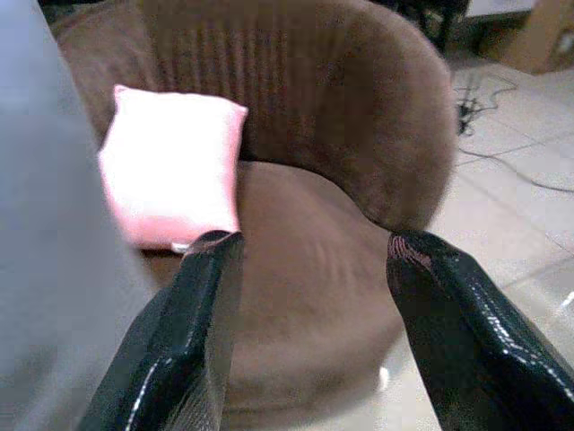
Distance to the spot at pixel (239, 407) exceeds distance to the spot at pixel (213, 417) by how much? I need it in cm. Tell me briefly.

Approximately 42.1 cm.

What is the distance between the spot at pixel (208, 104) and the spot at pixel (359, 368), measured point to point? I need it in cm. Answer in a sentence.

They're about 51.2 cm apart.

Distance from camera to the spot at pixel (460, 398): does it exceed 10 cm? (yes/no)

no

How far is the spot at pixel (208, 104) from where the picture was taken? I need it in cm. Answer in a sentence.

Its depth is about 67.5 cm.

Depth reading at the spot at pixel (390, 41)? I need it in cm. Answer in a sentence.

It's roughly 62.0 cm from the lens.

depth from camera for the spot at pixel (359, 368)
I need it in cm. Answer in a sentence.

That's 51.4 cm.

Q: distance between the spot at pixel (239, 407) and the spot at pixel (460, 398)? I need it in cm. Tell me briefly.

Somewhere around 49.1 cm.

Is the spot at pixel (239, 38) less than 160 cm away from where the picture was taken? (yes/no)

yes

